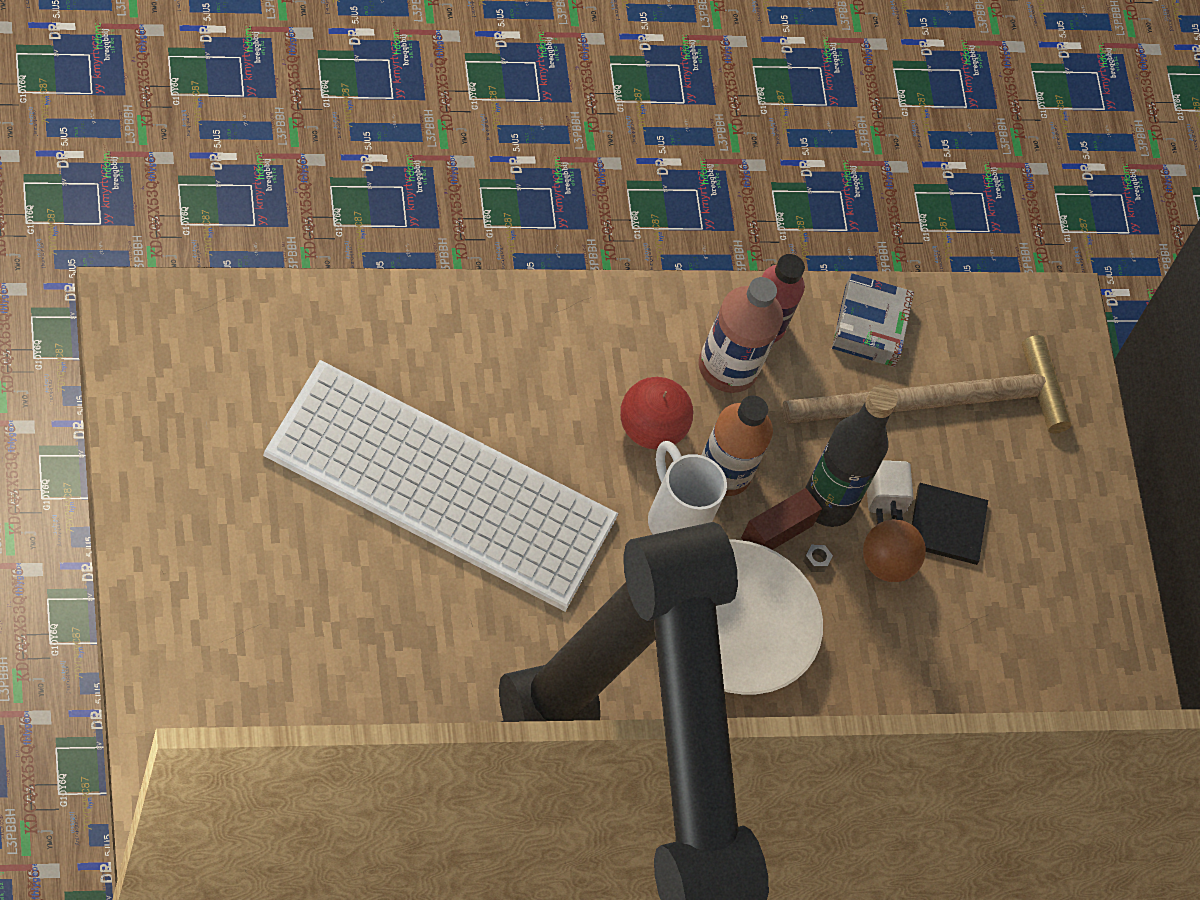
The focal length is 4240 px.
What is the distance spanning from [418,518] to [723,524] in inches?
13.17

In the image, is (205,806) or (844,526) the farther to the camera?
(844,526)

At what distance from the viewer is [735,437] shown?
446.3 cm

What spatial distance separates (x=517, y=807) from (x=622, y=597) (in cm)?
27.4

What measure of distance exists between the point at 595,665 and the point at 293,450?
61.3 centimetres

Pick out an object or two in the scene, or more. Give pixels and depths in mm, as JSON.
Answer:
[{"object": "tile", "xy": [950, 522], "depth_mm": 4582}, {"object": "hammer", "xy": [956, 393], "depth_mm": 4645}]

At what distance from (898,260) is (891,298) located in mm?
866

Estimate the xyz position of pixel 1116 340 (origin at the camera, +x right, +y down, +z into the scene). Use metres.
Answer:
(0.676, -0.143, 5.550)

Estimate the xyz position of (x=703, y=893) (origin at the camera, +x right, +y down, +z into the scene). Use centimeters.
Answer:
(9.1, 38.8, 371.7)

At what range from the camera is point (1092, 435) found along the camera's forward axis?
4.683 meters

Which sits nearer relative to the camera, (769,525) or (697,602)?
(697,602)

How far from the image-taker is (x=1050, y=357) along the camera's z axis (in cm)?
469.7

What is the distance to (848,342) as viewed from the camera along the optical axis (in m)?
4.652

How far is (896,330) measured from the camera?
15.303 feet

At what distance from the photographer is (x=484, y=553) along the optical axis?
4444mm

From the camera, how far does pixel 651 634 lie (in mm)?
3860

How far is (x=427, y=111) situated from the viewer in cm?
550.8

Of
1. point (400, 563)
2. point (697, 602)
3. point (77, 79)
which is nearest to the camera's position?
point (697, 602)
